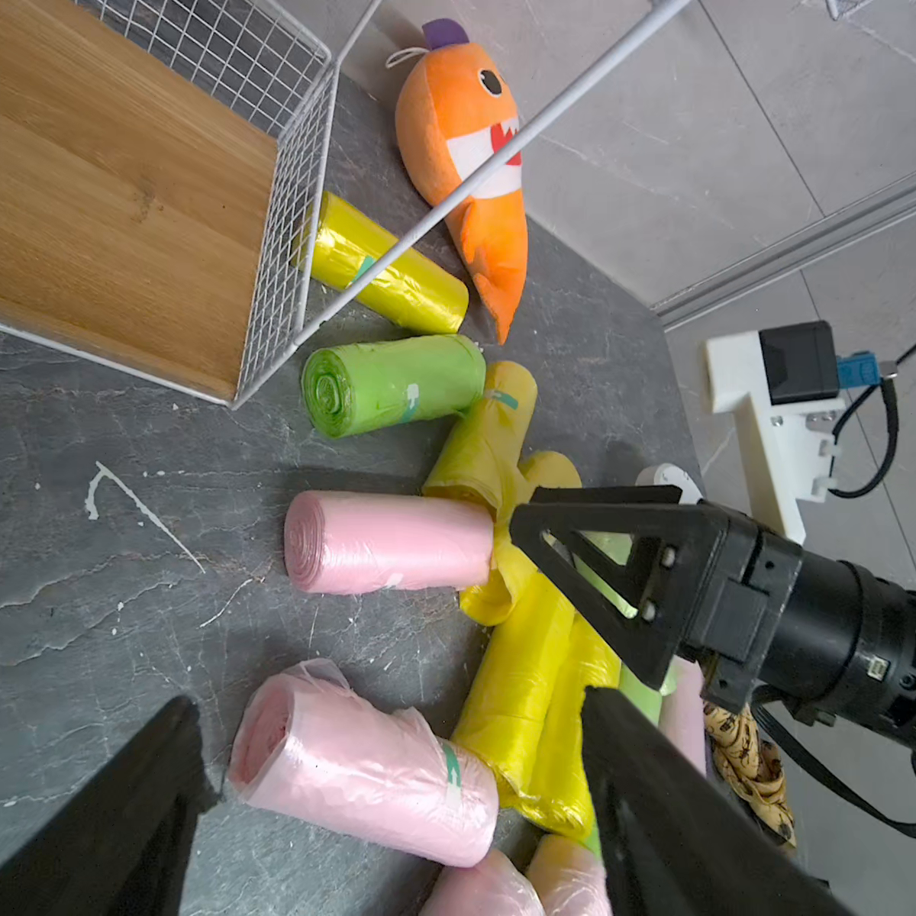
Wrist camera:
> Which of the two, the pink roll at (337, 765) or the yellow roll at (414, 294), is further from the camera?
the yellow roll
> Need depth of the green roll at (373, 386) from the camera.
302 mm
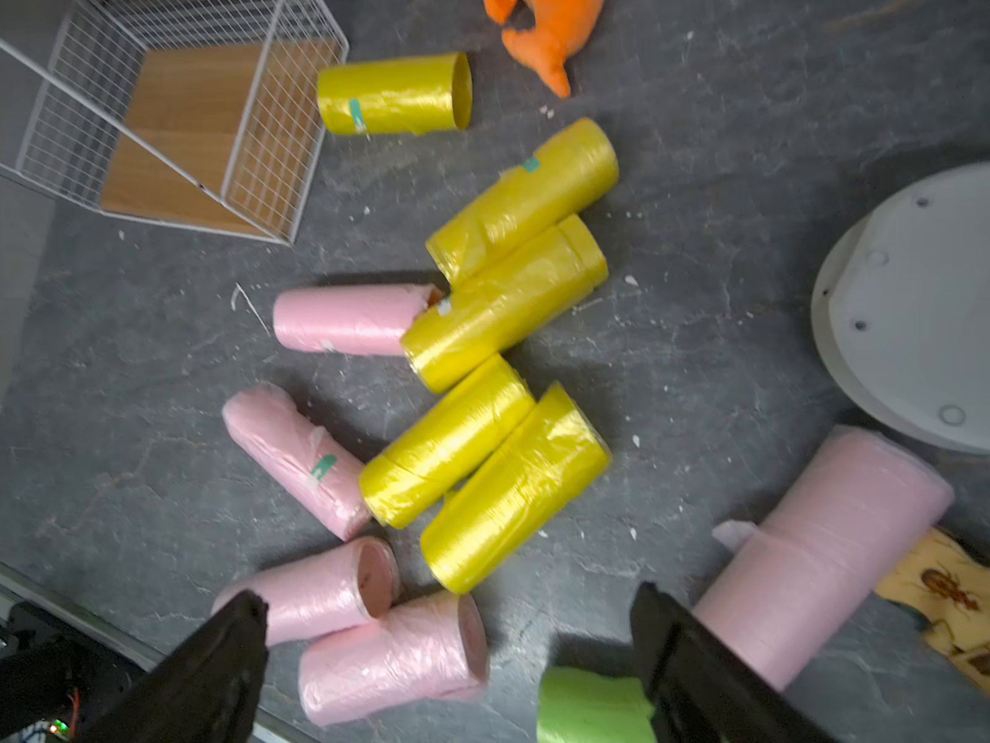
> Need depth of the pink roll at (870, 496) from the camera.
204 mm
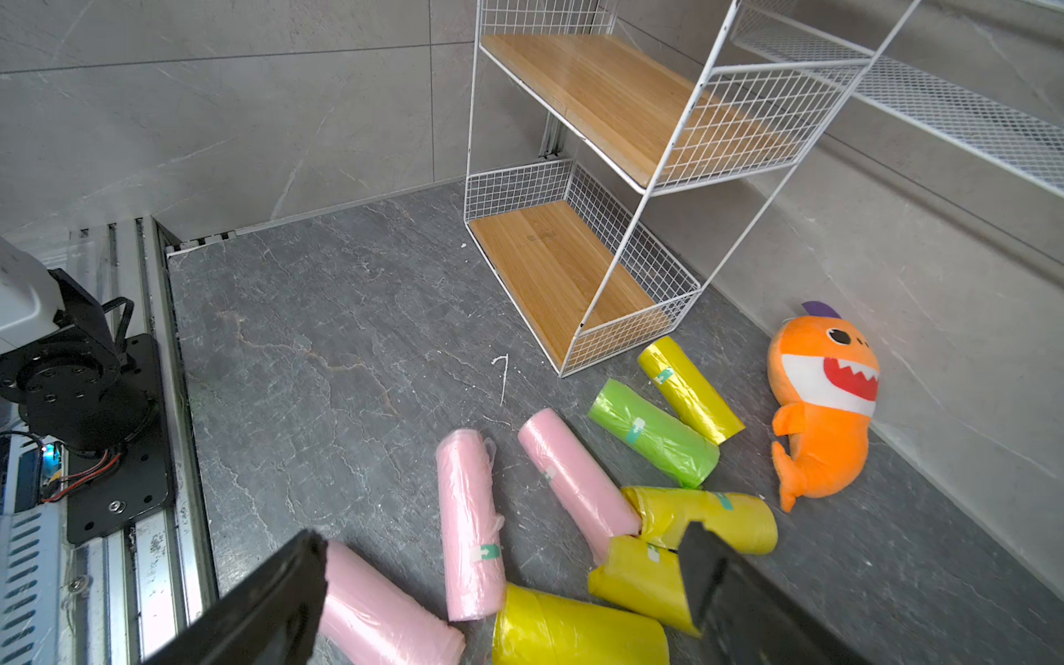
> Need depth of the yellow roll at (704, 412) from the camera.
424 mm
